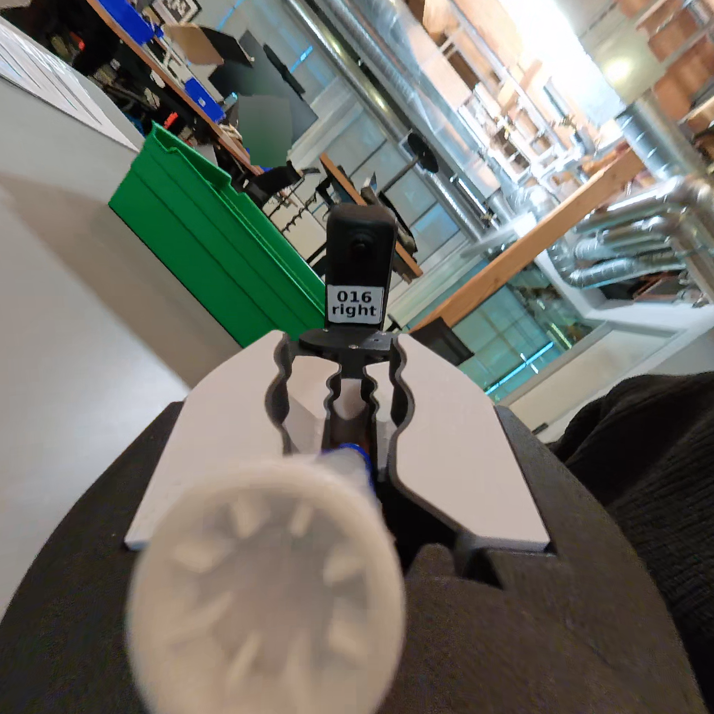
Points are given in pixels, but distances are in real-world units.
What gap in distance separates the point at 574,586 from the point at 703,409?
0.30 meters

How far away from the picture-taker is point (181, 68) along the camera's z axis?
2503 mm

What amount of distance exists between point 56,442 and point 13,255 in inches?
5.83

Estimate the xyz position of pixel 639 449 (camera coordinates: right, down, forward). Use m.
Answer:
(0.207, 0.068, 0.272)

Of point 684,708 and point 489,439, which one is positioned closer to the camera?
point 684,708

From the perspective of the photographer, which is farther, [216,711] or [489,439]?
[489,439]

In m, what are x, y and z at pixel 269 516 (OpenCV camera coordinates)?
(-0.009, 0.016, 0.036)

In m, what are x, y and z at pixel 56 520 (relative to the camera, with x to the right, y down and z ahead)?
(-0.129, 0.070, 0.151)

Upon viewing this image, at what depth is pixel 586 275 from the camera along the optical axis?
147.56 inches

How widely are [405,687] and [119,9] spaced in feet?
9.08

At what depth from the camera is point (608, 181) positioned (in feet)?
8.95

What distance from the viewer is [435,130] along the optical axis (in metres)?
4.85

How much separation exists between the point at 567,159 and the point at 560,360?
1.99 meters

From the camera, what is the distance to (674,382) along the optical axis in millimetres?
304

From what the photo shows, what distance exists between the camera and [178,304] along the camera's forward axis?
14.67 inches

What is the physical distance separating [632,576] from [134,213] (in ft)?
1.58

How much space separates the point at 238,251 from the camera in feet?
1.29

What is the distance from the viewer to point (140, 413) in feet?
0.76

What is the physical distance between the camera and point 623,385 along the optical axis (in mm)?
334

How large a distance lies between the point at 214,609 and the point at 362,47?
20.757ft
